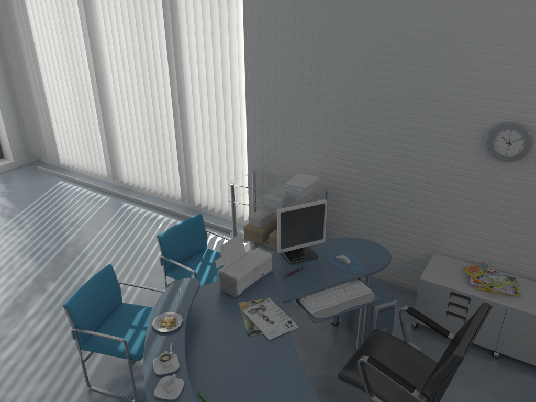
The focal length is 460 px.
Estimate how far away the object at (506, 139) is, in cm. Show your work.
Edges: (486, 141), (532, 141)
True size ≈ 31.6 cm
Size in pixels = 532 - 486 = 46 px
Distance from the camera = focal length · true size / size in pixels = 460 · 31.6 / 46 = 316.0 cm
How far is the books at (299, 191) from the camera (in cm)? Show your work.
Edges: (283, 187), (317, 187)
True size ≈ 30.0 cm
Size in pixels = 317 - 283 = 34 px
Distance from the camera = focal length · true size / size in pixels = 460 · 30.0 / 34 = 405.9 cm
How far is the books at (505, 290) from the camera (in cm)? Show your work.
Edges: (470, 279), (518, 286)
True size ≈ 36.5 cm
Size in pixels = √((518 - 470)² + (286 - 279)²) = 49 px
Distance from the camera = focal length · true size / size in pixels = 460 · 36.5 / 49 = 342.7 cm
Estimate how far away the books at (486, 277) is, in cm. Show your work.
Edges: (462, 268), (516, 285)
True size ≈ 41.6 cm
Size in pixels = √((516 - 462)² + (285 - 268)²) = 57 px
Distance from the camera = focal length · true size / size in pixels = 460 · 41.6 / 57 = 335.7 cm
